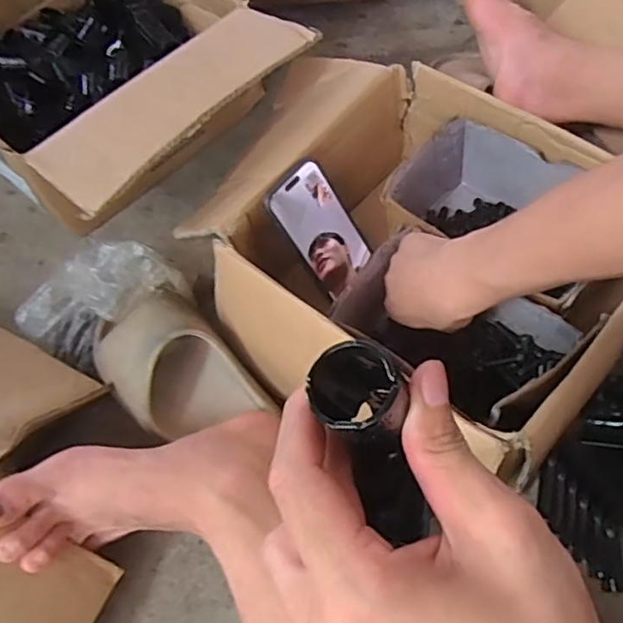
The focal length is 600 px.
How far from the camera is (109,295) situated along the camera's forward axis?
59.9 cm

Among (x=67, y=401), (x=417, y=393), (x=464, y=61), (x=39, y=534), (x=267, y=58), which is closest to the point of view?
(x=417, y=393)

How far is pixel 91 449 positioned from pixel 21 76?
0.52 meters

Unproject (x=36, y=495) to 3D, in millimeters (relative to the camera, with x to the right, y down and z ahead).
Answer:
(-201, 136, 469)

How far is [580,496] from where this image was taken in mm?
487

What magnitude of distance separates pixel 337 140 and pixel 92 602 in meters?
0.47

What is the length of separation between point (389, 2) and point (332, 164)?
436mm

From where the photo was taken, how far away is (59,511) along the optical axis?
1.581 feet

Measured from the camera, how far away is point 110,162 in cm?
58.9

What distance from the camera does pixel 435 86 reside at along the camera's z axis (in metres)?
0.63

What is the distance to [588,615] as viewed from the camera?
0.18 m

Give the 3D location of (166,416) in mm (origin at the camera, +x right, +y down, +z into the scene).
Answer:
(-127, 94, 555)

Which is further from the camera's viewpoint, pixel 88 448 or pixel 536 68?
pixel 536 68

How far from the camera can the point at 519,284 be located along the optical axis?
404 mm

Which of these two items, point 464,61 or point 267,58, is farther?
point 464,61

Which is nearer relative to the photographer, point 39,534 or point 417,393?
point 417,393

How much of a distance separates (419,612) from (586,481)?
382 millimetres

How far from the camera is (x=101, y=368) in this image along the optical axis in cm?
59.9

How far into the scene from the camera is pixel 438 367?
211mm

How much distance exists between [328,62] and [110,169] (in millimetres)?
265

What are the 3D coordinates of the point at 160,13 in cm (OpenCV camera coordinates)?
(-20.2, -40.5, 83.1)

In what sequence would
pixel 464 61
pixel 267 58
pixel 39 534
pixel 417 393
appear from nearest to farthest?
pixel 417 393 < pixel 39 534 < pixel 267 58 < pixel 464 61

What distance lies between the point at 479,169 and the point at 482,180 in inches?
0.66
